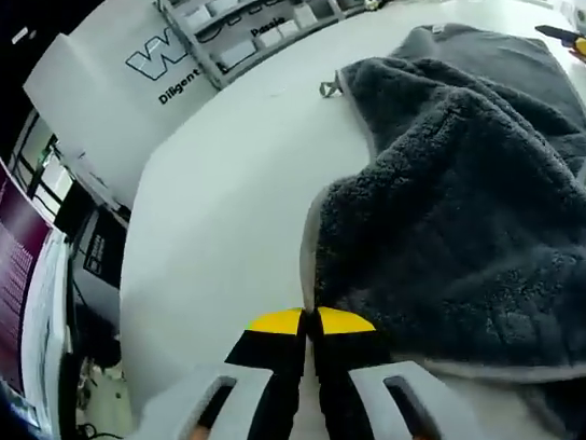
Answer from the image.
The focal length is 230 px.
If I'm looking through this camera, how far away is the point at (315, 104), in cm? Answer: The distance between the lens and the point at (315, 104) is 29.9 centimeters.
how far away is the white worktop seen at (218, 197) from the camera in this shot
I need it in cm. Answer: Along the camera's viewing axis, the white worktop seen at (218, 197) is 27.6 centimeters out.
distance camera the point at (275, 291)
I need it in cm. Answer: The point at (275, 291) sits 15.8 centimeters from the camera.
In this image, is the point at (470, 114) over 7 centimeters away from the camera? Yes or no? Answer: Yes.
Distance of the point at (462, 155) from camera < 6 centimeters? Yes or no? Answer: No.
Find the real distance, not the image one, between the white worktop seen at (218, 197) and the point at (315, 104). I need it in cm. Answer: The distance from the white worktop seen at (218, 197) to the point at (315, 104) is 18.9 centimeters.
